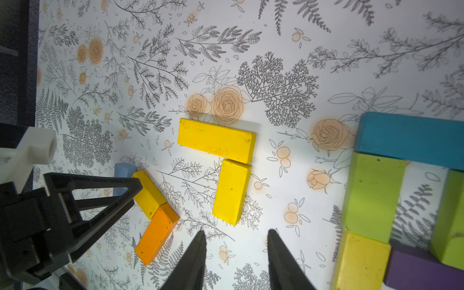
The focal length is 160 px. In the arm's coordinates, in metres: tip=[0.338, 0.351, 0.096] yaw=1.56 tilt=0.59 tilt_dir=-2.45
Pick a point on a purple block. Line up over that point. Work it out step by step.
Purple block: at (414, 271)
Where the gripper would land: (266, 196)
Error right in the picture ≈ 0.110 m
Error up in the picture ≈ -0.033 m
Picture right, in the arm's axes = (cos(yaw), sin(yaw)) = (cos(1.56), sin(1.56)) = (0.011, 1.000)
Picture up, in the arm's axes = (-sin(yaw), cos(yaw)) = (-1.000, 0.011)
Move = error right · picture right + error up · picture up = 0.110 · (0.011, 1.000) + (-0.033) · (-1.000, 0.011) = (0.034, 0.110) m
New position = tip + move = (0.338, 0.351) + (0.034, 0.110) = (0.372, 0.461) m
Length of the move = √(0.034² + 0.110²) = 0.115 m
Lined up already (within 0.02 m)? 0.115 ≥ 0.02, so no
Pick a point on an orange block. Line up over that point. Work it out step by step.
Orange block: at (165, 220)
Where the gripper would land: (266, 196)
Error right in the picture ≈ -0.127 m
Error up in the picture ≈ -0.041 m
Picture right, in the arm's axes = (cos(yaw), sin(yaw)) = (cos(1.56), sin(1.56)) = (0.011, 1.000)
Picture up, in the arm's axes = (-sin(yaw), cos(yaw)) = (-1.000, 0.011)
Move = error right · picture right + error up · picture up = -0.127 · (0.011, 1.000) + (-0.041) · (-1.000, 0.011) = (0.040, -0.127) m
New position = tip + move = (0.338, 0.351) + (0.040, -0.127) = (0.378, 0.224) m
Length of the move = √(0.040² + (-0.127)²) = 0.133 m
Lined up already (within 0.02 m)? 0.133 ≥ 0.02, so no
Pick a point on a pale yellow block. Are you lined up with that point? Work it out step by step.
Pale yellow block: at (363, 254)
Where the gripper would land: (266, 196)
Error right in the picture ≈ 0.079 m
Error up in the picture ≈ -0.029 m
Picture right, in the arm's axes = (cos(yaw), sin(yaw)) = (cos(1.56), sin(1.56)) = (0.011, 1.000)
Picture up, in the arm's axes = (-sin(yaw), cos(yaw)) = (-1.000, 0.011)
Move = error right · picture right + error up · picture up = 0.079 · (0.011, 1.000) + (-0.029) · (-1.000, 0.011) = (0.030, 0.079) m
New position = tip + move = (0.338, 0.351) + (0.030, 0.079) = (0.368, 0.430) m
Length of the move = √(0.030² + 0.079²) = 0.085 m
Lined up (within 0.02 m)? 0.085 ≥ 0.02, so no
